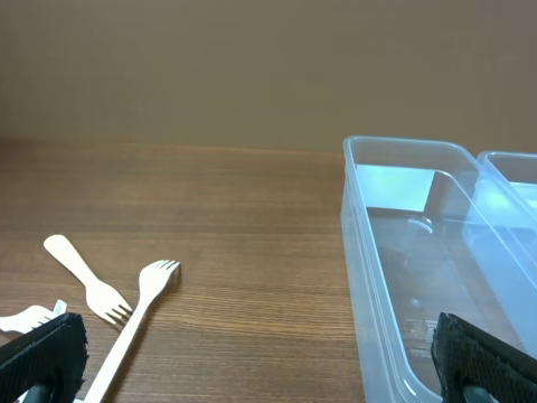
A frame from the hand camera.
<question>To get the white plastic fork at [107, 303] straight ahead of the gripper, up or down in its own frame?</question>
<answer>Down</answer>
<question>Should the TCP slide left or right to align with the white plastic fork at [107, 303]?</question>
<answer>Left</answer>
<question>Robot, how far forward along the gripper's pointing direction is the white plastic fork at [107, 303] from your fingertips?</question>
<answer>170 millimetres</answer>
